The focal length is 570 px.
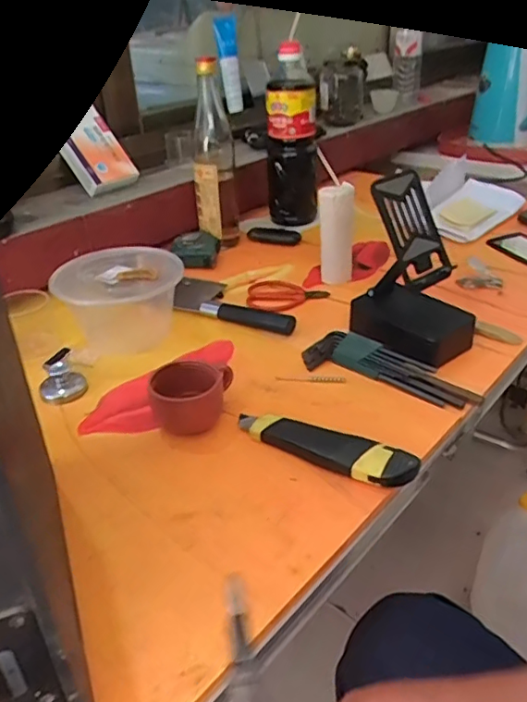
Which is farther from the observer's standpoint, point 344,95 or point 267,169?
point 344,95

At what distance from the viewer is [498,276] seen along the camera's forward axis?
73.2 centimetres

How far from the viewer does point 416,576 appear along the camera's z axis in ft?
3.119

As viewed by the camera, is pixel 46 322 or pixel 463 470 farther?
pixel 463 470

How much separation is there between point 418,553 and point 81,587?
745mm

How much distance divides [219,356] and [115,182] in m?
0.339

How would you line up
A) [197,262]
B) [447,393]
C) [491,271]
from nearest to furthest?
1. [447,393]
2. [491,271]
3. [197,262]

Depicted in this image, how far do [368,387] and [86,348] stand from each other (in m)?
0.314

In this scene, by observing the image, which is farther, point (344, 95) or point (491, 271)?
point (344, 95)

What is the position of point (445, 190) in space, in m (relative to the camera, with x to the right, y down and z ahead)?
(0.339, -0.298, 1.066)

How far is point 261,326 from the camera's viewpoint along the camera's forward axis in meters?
0.670

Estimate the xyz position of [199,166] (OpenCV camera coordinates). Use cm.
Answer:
(-9.2, -26.3, 81.4)

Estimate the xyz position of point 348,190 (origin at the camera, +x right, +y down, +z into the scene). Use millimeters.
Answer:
(101, -191, 683)

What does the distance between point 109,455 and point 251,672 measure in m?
0.316

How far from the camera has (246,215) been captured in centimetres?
102.9

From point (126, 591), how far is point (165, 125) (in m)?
0.829

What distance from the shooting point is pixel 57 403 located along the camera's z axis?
1.847 ft

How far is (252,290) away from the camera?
2.449 feet

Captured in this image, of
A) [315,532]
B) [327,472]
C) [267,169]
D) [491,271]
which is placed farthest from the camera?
[267,169]

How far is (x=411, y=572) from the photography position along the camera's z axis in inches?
37.53

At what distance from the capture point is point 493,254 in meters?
0.777

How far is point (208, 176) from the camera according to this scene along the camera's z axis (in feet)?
2.650

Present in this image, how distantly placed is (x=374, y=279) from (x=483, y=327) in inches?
6.91
